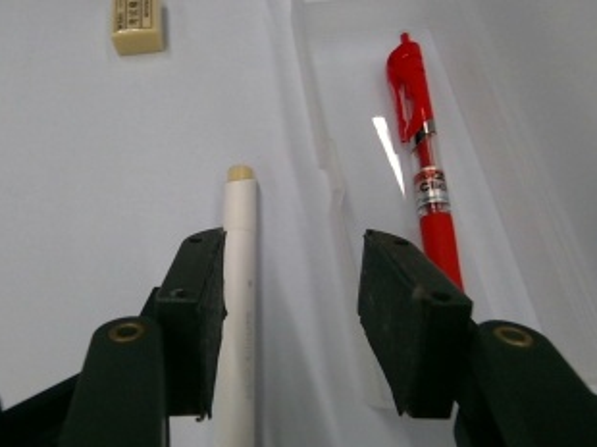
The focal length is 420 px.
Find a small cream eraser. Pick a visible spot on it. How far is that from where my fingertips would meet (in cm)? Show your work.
Where the fingertips would meet: at (284, 255), depth ≈ 11.2 cm
Small cream eraser: at (137, 35), depth ≈ 19.6 cm
Ahead = object depth - fingertip depth = 19.6 - 11.2 = 8.4 cm
Right of the fingertips ≈ -6.2 cm
Down from the fingertips ≈ -9.8 cm
Distance = √(ahead² + right² + down²) = √(8.4² + (-6.2)² + (-9.8)²) = 14.3 cm
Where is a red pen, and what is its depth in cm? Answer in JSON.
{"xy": [403, 66], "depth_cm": 18.3}
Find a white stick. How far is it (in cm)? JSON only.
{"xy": [233, 368], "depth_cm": 13.8}
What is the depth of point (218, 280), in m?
0.091
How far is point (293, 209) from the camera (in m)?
0.170
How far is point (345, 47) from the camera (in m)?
0.203
